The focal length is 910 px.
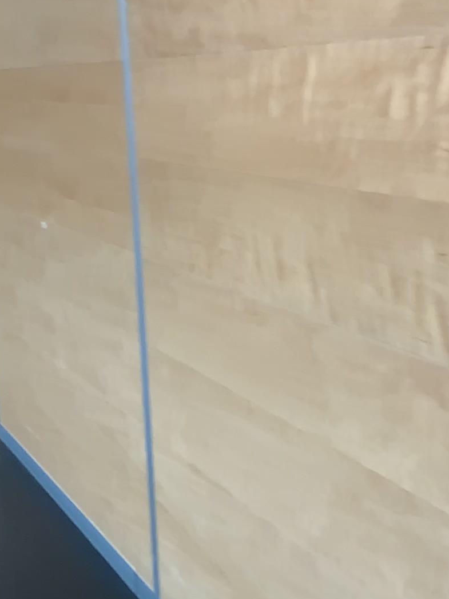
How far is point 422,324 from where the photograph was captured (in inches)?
55.8

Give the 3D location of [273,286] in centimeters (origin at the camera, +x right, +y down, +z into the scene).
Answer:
(10, -3, 181)

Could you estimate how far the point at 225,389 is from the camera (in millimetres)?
2061

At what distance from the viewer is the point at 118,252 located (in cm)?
252

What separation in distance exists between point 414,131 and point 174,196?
0.89 meters

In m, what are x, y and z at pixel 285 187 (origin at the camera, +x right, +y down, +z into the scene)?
(0.12, -0.21, 1.71)

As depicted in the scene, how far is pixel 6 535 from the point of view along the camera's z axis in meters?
3.12

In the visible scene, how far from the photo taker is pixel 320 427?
1736 millimetres

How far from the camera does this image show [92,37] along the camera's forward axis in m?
2.47

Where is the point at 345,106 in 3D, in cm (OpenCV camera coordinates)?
(20, -33, 151)

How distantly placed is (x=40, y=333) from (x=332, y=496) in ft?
5.87

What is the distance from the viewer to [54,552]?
9.88ft

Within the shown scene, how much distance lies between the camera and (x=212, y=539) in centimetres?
225

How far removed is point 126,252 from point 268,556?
89 centimetres

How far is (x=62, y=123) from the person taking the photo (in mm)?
2768
